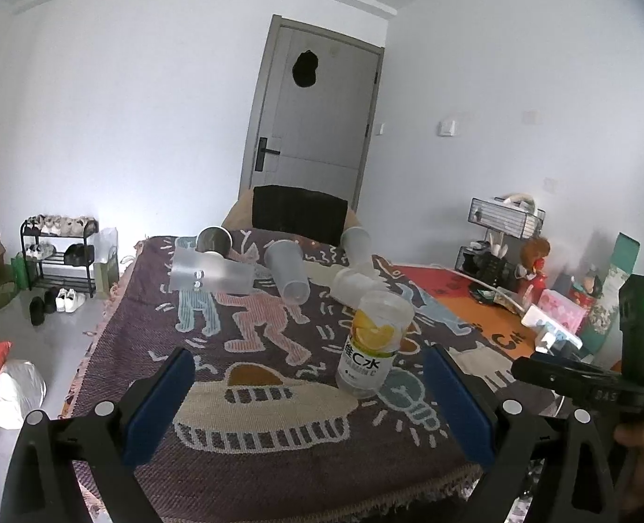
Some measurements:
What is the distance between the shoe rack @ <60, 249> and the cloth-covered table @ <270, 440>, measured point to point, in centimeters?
roughly 221.9 centimeters
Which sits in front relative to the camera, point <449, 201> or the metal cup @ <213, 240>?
the metal cup @ <213, 240>
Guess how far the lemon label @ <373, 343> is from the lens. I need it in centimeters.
roughly 29.0 centimeters
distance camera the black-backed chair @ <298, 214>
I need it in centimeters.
roughly 91.4 centimeters
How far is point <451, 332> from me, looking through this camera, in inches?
roughly 21.1 inches
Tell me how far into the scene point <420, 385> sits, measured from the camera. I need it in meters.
roughly 0.369 meters
